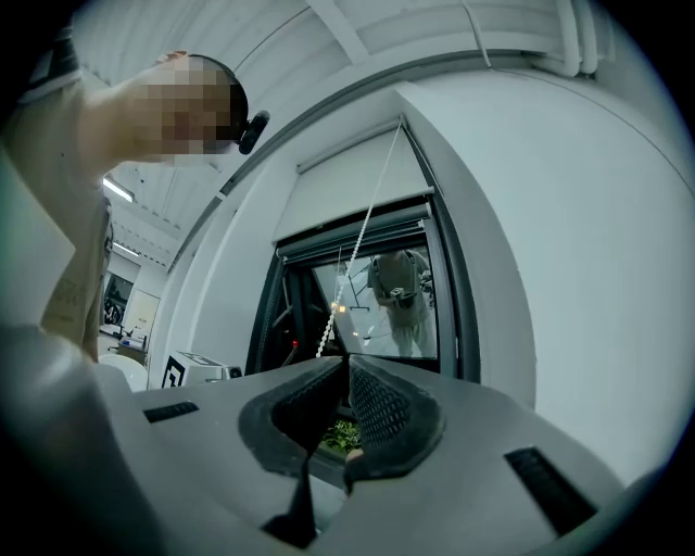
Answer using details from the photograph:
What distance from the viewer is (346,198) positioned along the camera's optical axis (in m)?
0.639

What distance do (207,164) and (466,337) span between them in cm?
232.1

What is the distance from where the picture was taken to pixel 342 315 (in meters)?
1.212

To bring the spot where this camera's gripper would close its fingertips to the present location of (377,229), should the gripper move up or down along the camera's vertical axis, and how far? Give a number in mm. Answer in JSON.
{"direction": "up", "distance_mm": 217}

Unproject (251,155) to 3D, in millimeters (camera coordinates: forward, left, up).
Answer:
(1068, 763, 991)

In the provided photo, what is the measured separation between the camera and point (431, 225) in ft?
1.530

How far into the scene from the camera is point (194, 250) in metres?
2.283

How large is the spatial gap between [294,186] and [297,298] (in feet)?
2.412

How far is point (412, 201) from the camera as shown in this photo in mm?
513

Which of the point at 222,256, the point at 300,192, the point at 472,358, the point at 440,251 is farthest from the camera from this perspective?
the point at 300,192

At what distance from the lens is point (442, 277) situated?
1.298 ft

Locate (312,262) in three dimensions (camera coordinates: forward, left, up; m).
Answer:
(0.764, 0.150, 0.064)

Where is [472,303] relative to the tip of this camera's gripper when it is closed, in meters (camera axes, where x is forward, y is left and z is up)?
(0.196, -0.288, -0.007)

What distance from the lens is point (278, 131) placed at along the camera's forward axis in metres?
0.934

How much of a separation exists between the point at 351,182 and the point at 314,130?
21.43 inches

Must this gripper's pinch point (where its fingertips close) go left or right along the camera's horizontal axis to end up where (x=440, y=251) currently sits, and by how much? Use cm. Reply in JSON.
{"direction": "right", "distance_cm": 28.0}

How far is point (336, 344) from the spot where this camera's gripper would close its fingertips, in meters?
1.106

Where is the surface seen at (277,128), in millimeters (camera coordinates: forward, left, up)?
(872, 466, 1033)

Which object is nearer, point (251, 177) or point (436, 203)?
point (436, 203)

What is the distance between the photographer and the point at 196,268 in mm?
1120

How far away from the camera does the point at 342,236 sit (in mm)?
627

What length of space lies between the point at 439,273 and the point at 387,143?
0.733 meters

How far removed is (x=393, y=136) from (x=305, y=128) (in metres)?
0.571

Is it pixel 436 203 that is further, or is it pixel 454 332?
pixel 436 203

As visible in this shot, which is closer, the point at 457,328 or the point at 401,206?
the point at 457,328

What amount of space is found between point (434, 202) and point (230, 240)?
0.783m

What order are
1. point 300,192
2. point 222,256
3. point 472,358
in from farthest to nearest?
point 300,192
point 222,256
point 472,358
